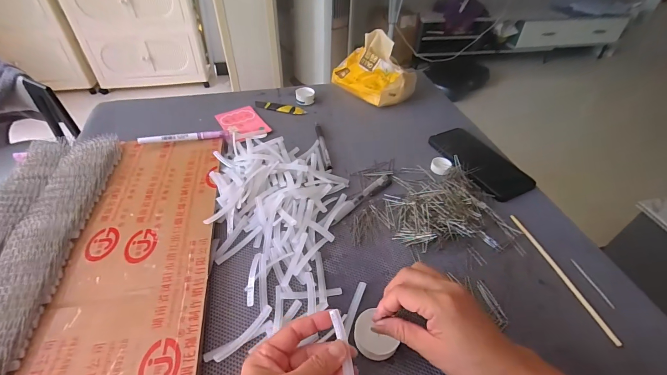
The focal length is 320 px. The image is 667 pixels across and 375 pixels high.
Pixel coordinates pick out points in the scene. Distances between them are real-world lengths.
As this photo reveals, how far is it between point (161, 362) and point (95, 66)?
2345 millimetres

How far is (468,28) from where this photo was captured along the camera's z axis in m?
2.301

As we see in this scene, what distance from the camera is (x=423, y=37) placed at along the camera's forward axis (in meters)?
2.372

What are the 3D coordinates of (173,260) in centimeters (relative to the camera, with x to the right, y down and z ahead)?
(-17.8, 8.2, 35.3)

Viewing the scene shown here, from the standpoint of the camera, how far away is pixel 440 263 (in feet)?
1.230

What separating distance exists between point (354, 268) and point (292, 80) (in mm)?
2106

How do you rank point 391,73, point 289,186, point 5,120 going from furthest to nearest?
1. point 5,120
2. point 391,73
3. point 289,186

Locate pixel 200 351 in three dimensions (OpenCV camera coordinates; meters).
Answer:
(-0.121, 0.149, 0.287)

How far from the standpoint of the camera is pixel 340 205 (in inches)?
16.77

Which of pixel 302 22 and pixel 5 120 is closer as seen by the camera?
pixel 5 120

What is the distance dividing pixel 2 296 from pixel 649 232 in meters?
1.456

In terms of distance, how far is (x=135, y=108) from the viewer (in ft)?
1.902

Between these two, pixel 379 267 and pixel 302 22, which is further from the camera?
pixel 302 22

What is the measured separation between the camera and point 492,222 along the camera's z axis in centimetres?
42.2

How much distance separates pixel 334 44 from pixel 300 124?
1.610 m

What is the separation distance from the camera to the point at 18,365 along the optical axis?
0.900 feet

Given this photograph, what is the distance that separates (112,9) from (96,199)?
198.4 cm

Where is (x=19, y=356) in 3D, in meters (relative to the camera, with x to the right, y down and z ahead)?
(-0.276, 0.149, 0.278)

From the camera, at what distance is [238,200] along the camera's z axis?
0.412 meters

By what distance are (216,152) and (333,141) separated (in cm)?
19.0

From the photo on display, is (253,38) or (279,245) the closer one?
(279,245)

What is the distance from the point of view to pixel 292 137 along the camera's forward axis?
533mm

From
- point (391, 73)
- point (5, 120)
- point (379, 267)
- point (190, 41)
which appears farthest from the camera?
point (190, 41)
